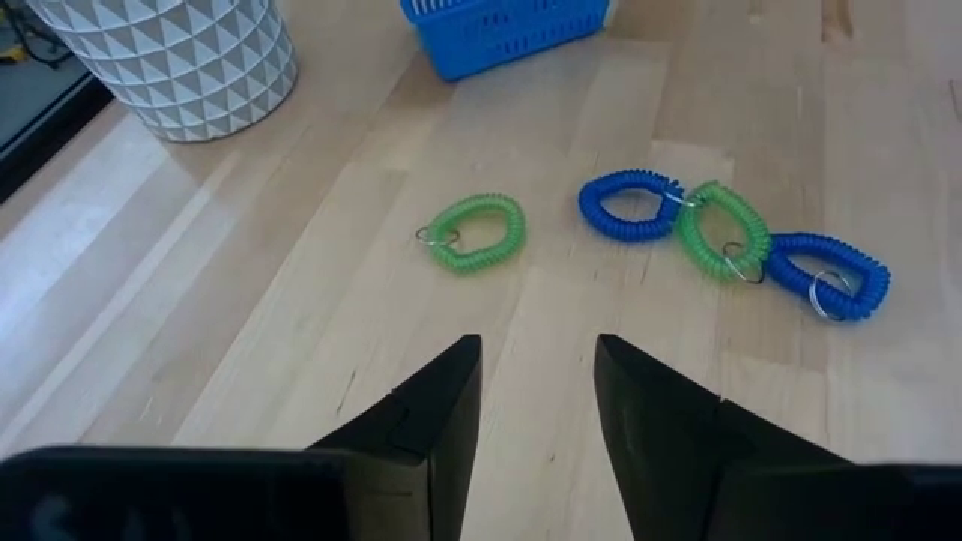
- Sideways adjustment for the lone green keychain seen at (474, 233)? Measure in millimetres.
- 17 mm left.
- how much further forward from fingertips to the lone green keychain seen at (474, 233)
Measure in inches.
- Around 6.8 in.
